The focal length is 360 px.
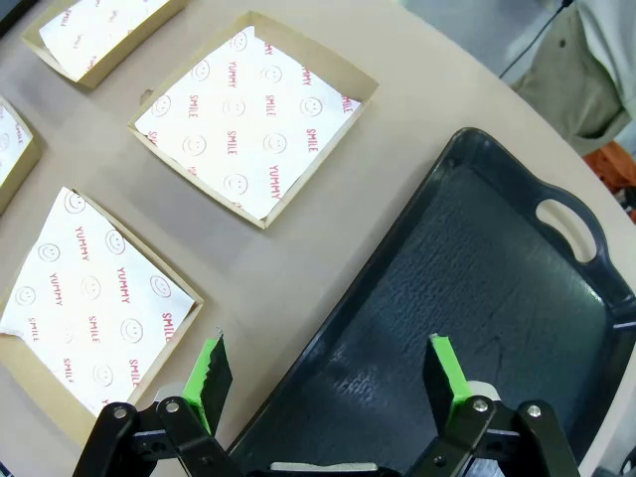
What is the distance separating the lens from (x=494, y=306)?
26.3 cm

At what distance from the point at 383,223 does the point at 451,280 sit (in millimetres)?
69

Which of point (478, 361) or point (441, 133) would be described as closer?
point (478, 361)

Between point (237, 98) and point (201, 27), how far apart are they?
0.094 m

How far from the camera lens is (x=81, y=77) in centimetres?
22.8

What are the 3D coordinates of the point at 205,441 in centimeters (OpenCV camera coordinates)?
(-2.7, 4.7, 7.5)

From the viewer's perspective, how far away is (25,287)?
20.3 centimetres

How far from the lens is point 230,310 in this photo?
0.243 metres

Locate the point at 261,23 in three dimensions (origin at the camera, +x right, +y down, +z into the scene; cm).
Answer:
(-4.8, -18.8, 26.0)

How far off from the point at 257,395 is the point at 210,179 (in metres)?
0.159

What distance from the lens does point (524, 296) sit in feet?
0.883

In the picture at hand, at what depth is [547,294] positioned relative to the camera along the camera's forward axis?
273 mm

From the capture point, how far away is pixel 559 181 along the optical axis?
301 millimetres

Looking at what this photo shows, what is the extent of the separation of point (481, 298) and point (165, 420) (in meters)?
0.247

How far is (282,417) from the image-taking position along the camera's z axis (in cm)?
22.9

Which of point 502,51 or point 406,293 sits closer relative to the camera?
point 406,293

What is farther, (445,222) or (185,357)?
(445,222)

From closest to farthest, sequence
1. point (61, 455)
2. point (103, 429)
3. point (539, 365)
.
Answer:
point (103, 429)
point (61, 455)
point (539, 365)

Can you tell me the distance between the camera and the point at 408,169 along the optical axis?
27.7 cm

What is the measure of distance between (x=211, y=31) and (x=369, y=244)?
0.238 m

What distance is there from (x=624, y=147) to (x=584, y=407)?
941mm

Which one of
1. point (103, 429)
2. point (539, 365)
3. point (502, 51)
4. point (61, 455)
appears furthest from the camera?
point (502, 51)

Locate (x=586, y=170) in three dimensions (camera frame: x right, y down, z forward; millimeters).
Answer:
(293, -84, 312)
